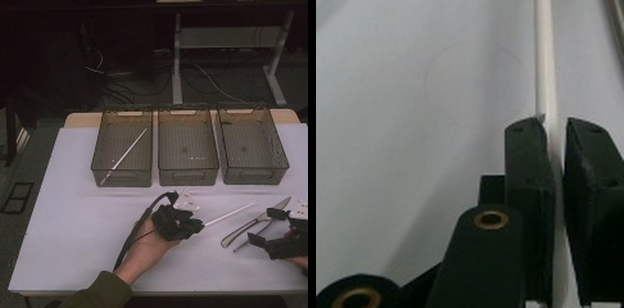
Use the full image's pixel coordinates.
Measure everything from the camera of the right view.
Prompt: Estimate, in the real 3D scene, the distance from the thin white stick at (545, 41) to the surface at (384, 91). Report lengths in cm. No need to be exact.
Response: about 6cm

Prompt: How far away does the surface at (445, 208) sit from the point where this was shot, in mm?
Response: about 138mm

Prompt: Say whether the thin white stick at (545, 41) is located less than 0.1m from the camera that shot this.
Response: no

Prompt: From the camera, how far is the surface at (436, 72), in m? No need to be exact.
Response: about 0.16m

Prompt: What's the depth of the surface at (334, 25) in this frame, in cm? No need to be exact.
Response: about 17cm

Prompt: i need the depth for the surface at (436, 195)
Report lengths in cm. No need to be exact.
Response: about 14cm

